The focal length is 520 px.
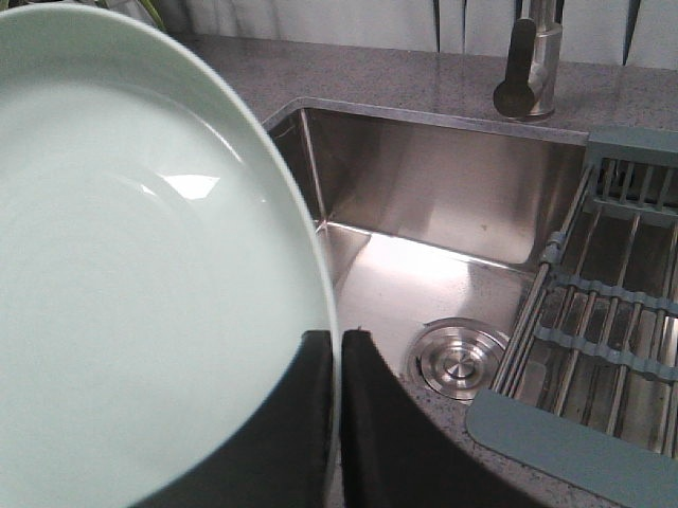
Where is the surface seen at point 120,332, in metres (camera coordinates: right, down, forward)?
(-0.062, 0.028, 0.151)

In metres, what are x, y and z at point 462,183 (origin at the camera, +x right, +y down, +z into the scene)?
(0.155, -0.066, 0.647)

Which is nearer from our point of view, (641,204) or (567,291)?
(567,291)

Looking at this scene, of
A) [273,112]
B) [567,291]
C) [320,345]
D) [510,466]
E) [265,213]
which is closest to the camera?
[320,345]

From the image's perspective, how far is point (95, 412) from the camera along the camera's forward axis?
0.15 m

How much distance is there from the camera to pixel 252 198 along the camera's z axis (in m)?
0.14

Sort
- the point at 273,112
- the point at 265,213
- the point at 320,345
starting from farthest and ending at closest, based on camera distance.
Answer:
the point at 273,112
the point at 265,213
the point at 320,345

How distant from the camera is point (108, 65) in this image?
0.15 meters

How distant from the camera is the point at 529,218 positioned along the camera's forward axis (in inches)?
24.58

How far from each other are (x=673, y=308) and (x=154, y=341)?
44.5cm

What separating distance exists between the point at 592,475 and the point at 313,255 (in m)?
0.23

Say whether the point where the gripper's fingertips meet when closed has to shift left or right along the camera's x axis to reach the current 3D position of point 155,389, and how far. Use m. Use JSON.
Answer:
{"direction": "left", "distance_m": 0.051}

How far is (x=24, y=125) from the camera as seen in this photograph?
0.527 ft

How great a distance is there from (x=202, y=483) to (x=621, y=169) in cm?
56.6

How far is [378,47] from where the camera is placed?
805 mm

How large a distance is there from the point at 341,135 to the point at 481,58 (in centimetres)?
21.9

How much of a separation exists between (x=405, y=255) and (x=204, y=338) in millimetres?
613

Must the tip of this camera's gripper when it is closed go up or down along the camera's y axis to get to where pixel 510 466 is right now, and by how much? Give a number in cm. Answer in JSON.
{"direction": "down", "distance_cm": 9.3}

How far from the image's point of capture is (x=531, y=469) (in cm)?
27.8

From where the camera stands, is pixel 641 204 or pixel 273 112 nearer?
pixel 641 204

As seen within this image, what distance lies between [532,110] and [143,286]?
1.540 ft

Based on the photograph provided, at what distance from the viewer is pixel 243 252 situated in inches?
5.64

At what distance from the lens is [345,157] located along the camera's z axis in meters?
0.72

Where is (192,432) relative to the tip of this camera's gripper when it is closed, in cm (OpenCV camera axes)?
(-3.9, 2.3, 2.1)

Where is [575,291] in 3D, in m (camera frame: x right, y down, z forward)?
(0.215, 0.049, 0.474)

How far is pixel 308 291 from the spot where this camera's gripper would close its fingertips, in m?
0.02

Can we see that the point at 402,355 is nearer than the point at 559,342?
No
